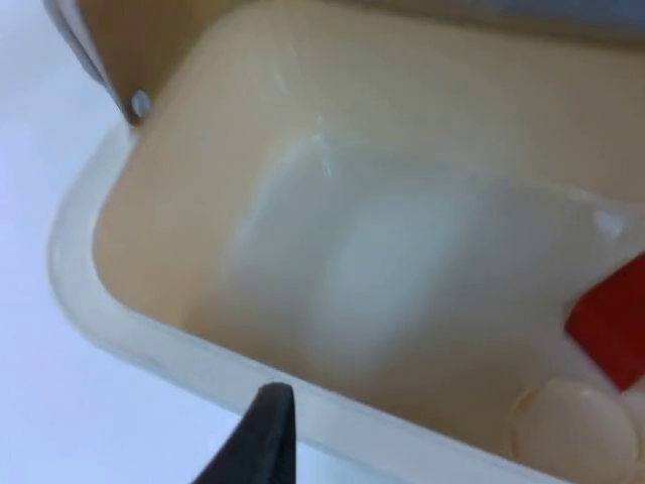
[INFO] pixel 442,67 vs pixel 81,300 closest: pixel 81,300
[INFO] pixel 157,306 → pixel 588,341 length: 0.259 m
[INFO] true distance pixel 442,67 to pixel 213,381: 0.240 m
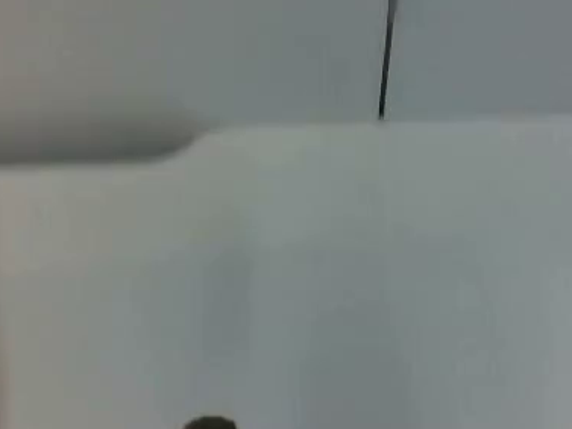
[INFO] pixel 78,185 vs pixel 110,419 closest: pixel 110,419
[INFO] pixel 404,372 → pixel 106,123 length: 0.269 m
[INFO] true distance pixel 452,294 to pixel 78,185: 0.253 m
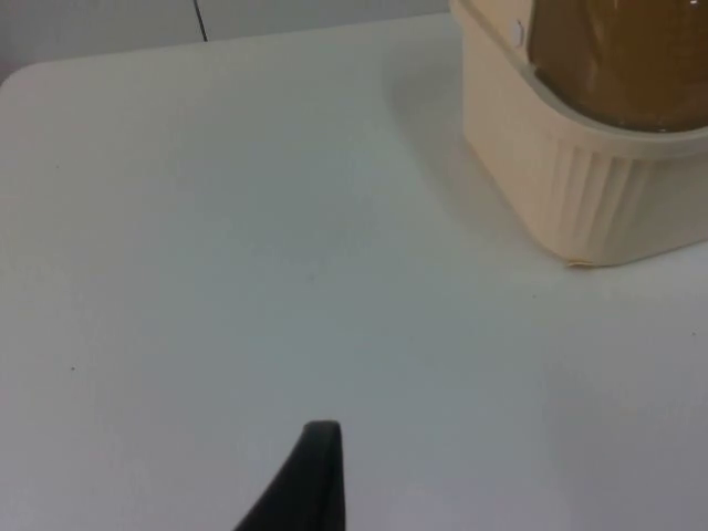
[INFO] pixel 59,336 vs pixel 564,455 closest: pixel 564,455
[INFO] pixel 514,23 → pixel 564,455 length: 0.279 m
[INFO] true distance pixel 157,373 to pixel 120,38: 0.436 m
